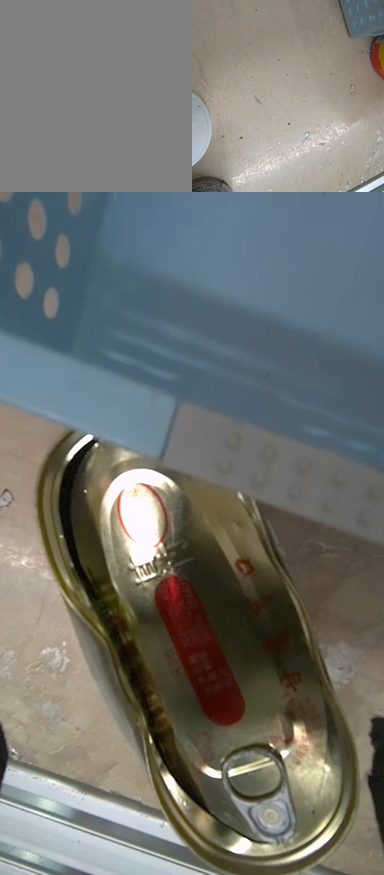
* **depth to the surface at <305, 162>:** 30.5 cm
* **the surface at <306, 146> vs the surface at <199, 147> nearer:** the surface at <199, 147>
* **more distant of the surface at <194, 105> / the surface at <277, 113>:** the surface at <277, 113>
* **direct distance the surface at <305, 137>–the surface at <277, 113>:** 4.5 cm
* **true distance the surface at <306, 146> to the surface at <198, 177>:** 12.8 cm
